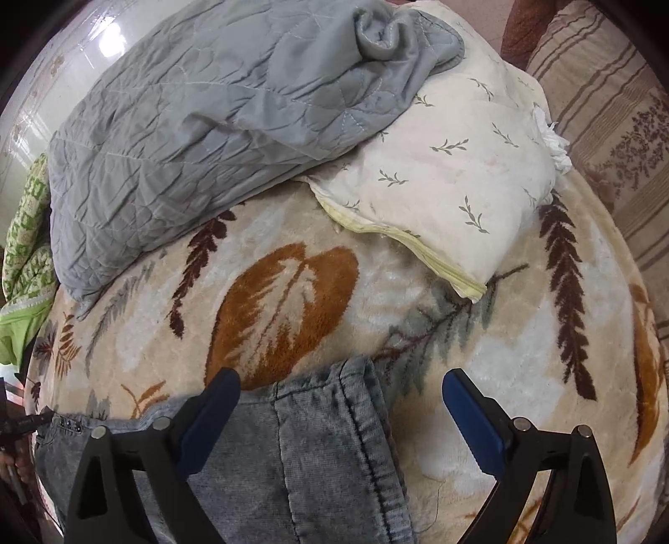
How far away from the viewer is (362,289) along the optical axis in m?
0.188

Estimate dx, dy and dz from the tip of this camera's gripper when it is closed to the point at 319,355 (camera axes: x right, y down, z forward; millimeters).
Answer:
(-15, 5, 45)

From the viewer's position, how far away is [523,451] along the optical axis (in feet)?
0.164

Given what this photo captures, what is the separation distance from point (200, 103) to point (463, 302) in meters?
0.259

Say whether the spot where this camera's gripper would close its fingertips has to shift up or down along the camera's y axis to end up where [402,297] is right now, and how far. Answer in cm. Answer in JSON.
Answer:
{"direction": "up", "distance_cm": 3.5}

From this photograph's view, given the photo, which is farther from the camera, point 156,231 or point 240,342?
point 156,231

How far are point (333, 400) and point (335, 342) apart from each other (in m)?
0.045

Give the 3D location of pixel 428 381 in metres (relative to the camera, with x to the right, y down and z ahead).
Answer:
(0.056, 0.054, 0.149)

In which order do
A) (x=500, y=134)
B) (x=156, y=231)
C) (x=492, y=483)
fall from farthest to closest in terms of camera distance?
1. (x=156, y=231)
2. (x=500, y=134)
3. (x=492, y=483)

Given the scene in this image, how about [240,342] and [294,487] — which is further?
[240,342]

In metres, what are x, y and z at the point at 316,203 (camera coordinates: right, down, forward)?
(-0.023, -0.089, 0.238)

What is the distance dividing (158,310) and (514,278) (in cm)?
33.8

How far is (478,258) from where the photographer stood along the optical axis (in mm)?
143

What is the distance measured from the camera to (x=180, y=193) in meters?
0.197

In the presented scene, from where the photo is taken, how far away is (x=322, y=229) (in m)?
0.224

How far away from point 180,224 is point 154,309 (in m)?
0.099

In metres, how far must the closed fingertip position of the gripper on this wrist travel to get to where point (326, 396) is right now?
0.027

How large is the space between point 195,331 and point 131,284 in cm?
16.2

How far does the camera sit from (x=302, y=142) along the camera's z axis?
169 mm

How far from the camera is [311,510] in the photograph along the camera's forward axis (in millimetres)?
105

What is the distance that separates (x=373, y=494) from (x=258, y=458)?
2.85 inches

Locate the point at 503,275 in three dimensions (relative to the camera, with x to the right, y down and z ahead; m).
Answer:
(0.122, -0.015, 0.164)

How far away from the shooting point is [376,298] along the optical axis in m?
0.180

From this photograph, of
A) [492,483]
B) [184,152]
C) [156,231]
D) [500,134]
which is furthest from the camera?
[156,231]

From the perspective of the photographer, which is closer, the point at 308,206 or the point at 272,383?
the point at 272,383

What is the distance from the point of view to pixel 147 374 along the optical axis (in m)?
0.199

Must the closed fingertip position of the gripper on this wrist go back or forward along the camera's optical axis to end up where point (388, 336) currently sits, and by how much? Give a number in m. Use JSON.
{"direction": "forward", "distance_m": 0.033}
